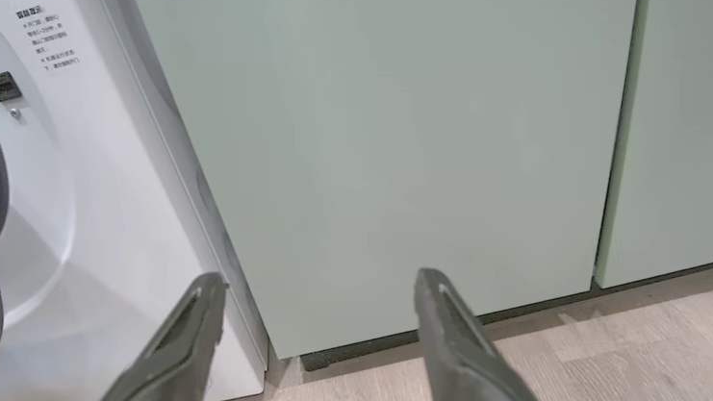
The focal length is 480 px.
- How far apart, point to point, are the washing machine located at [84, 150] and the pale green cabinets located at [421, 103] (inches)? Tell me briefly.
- Looks like 11.8 inches.
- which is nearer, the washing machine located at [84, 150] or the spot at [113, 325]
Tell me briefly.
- Should be the washing machine located at [84, 150].
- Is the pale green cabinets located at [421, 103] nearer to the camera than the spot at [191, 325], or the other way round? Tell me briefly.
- The spot at [191, 325].
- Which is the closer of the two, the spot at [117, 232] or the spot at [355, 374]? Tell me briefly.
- The closer one is the spot at [117, 232].
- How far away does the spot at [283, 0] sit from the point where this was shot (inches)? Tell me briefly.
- About 14.2 inches.
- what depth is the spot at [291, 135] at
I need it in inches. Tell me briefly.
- 16.6 inches, roughly.
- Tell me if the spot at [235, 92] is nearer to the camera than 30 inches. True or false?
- true
